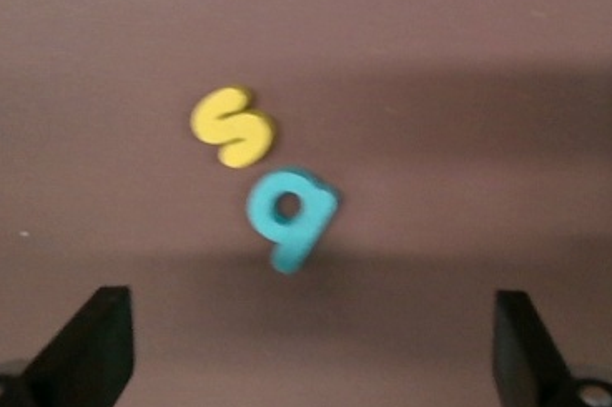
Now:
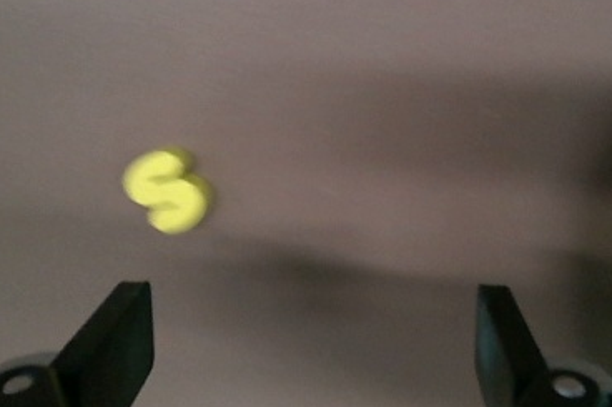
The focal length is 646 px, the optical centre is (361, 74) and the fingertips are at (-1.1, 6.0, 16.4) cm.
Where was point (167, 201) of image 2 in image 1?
[235, 137]
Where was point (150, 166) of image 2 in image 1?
[216, 104]
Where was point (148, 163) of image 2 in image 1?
[214, 101]
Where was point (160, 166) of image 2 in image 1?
[226, 103]
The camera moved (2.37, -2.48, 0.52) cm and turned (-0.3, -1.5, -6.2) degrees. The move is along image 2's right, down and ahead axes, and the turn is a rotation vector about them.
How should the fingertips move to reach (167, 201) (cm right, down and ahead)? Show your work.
In image 1: (235, 137)
Lens distortion: small
With the camera's turn undone = (235, 137) rotated by (0.3, 1.5, 6.2) degrees = (247, 120)
Parallax in y = 120 - 201 = -81 px
Pixels from centre = 120 - 74 = 46 px
Depth = (focal length × move down - pixels from centre × move ahead) / parallax = (646 × (-2.48) - 46 × 0.52) / (-81) = (-1602.08 - 23.92) / (-81) = -1626 / (-81) = 20.1 cm
Right of the camera = (x - centre x) × depth / focal length = (167 - 361) × 20.1 / 646 = -6.0 cm
Down from the camera = (y - centre y) × depth / focal length = (201 - 74) × 20.1 / 646 = 4.0 cm
From the fingertips = (right, down, depth) - fingertips = (-6.0, 4.0, 20.1) - (-1.1, 6.0, 16.4) = (-4.9, -2.0, 3.7) cm
Would the fingertips close on that exact spot? no
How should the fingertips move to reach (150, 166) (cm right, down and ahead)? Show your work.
In image 1: (216, 104)
Lens distortion: small
With the camera's turn undone = (216, 104) rotated by (0.3, 1.5, 6.2) degrees = (231, 86)
Parallax in x = 231 - 150 = 81 px
Pixels from centre = 231 - 361 = -130 px
Depth = (focal length × move right - pixels from centre × move ahead) / parallax = (646 × 2.37 - (-130) × 0.52) / 81 = (1531.02 - (-67.6)) / 81 = 1598.62 / 81 = 19.7 cm
Right of the camera = (x - centre x) × depth / focal length = (150 - 361) × 19.7 / 646 = -6.4 cm
Down from the camera = (y - centre y) × depth / focal length = (166 - 74) × 19.7 / 646 = 2.8 cm
From the fingertips = (right, down, depth) - fingertips = (-6.4, 2.8, 19.7) - (-1.1, 6.0, 16.4) = (-5.3, -3.2, 3.3) cm
Would the fingertips close on that exact spot? no
